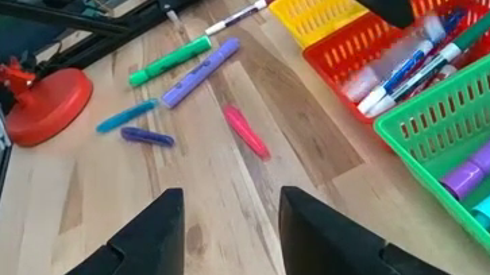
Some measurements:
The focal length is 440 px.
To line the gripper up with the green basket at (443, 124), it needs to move one hundred sixty-one millimetres right.
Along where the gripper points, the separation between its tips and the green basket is one hundred eighty-five millimetres.
